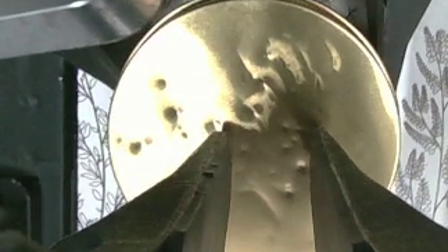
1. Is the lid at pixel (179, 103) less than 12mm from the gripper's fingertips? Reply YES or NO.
NO.
